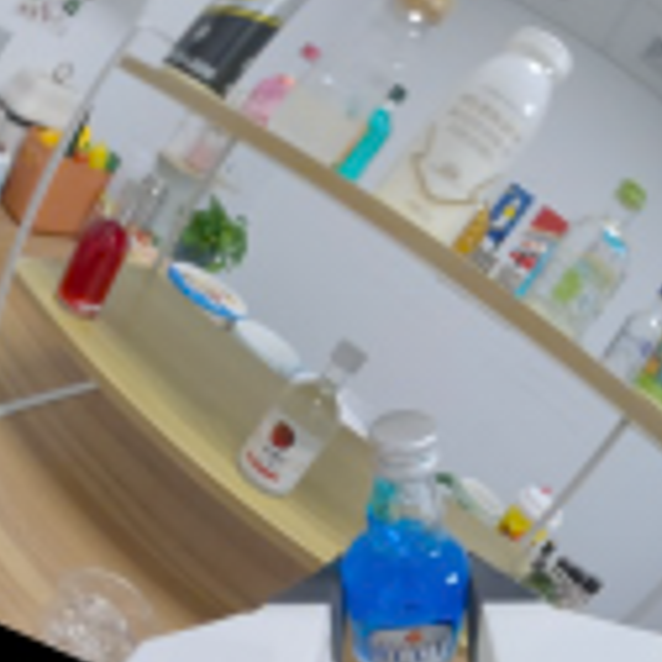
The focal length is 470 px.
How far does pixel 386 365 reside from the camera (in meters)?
2.097

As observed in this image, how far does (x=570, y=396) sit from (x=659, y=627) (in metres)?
1.765

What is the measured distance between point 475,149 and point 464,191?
0.023 m

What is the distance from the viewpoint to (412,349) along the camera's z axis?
6.756 feet

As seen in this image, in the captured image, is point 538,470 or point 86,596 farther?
point 538,470

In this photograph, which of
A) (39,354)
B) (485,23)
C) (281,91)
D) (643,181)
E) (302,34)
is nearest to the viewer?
(281,91)

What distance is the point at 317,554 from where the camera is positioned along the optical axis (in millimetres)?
232

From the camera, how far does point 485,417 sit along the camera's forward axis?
6.547 ft

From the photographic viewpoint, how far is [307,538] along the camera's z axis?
23.9cm

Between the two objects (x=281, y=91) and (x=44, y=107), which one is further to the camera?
(x=44, y=107)

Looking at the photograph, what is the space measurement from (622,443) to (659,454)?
234 millimetres

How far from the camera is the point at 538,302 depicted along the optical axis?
21.2 centimetres

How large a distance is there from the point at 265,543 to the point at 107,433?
0.203 m

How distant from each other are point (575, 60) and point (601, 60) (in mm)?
151

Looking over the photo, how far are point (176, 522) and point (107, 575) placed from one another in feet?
0.597

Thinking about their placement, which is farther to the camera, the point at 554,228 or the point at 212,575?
the point at 554,228

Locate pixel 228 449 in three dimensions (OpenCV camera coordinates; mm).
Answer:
(-65, 73, 275)

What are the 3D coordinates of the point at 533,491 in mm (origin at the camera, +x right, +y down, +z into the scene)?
(314, 256, 644)

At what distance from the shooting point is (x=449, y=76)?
1916 mm

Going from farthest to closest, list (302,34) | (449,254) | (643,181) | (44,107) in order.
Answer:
(643,181) → (302,34) → (44,107) → (449,254)

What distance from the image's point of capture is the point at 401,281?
6.716 feet

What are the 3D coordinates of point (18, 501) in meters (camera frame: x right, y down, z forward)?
(-0.261, 0.134, 0.287)

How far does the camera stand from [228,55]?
24.9cm
